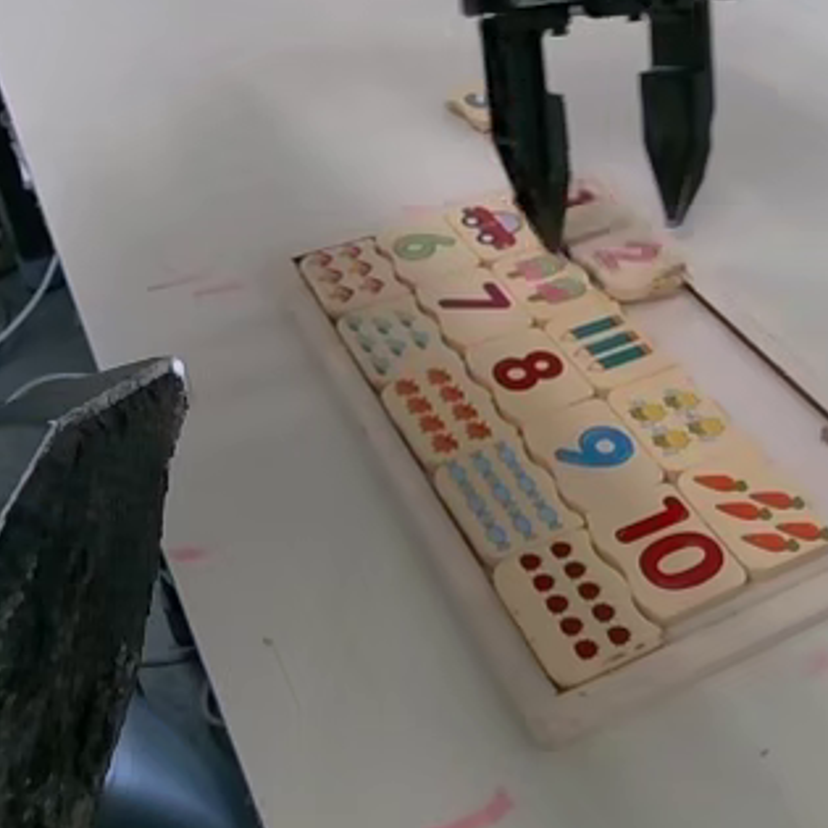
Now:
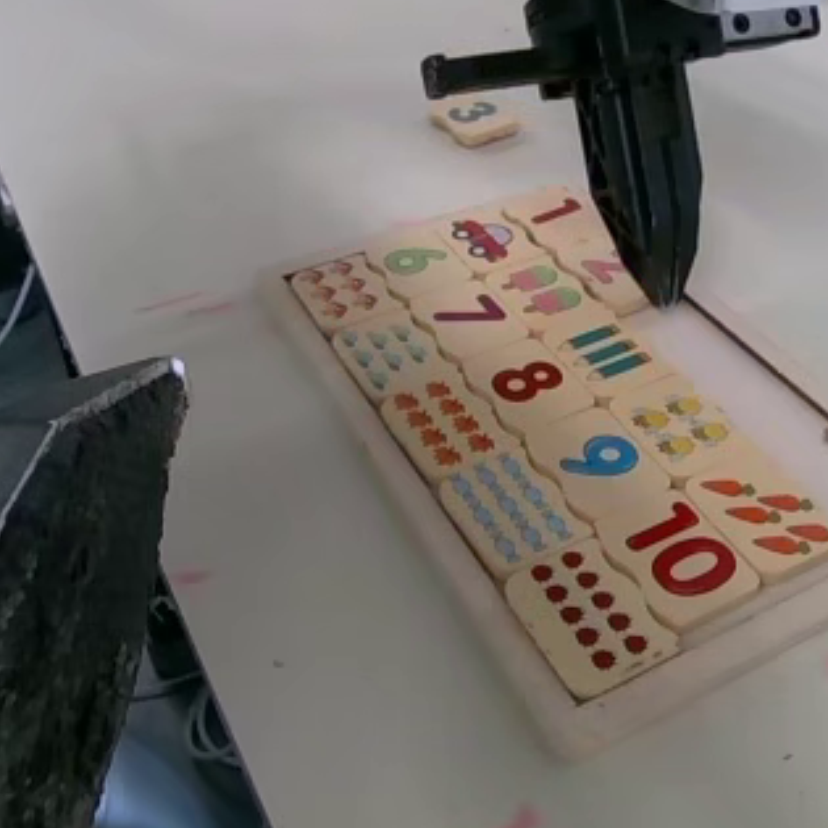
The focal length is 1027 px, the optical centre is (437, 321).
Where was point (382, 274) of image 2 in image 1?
[390, 259]
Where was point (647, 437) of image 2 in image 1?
[644, 430]
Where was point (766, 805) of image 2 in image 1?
[739, 798]
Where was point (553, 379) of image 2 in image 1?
[553, 369]
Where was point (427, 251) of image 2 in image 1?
[435, 236]
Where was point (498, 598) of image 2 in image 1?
[486, 585]
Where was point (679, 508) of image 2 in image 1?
[670, 502]
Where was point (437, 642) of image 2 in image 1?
[426, 626]
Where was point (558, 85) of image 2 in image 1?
moved
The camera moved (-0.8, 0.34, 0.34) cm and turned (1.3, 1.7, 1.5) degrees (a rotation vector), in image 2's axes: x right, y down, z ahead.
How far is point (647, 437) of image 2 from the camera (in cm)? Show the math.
Match in image 1: (644, 430)
Lens distortion: small
With the camera's turn undone = (644, 430) rotated by (-1.3, -1.7, -1.5) degrees = (616, 448)
Shift in x = 616 − 647 = -31 px
Pixels from centre = 616 − 437 = 179 px
Depth = (focal length × move right − pixels from centre × move ahead) ÷ shift = (1027 × (-0.8) − 179 × 0.34) ÷ (-31) = (-821.6 − 60.86) ÷ (-31) = -882.46 ÷ (-31) = 28.5 cm
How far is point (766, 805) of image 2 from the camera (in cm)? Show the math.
Match in image 1: (739, 798)
Lens distortion: too large to triangulate
Estimated depth ≈ 20.8 cm
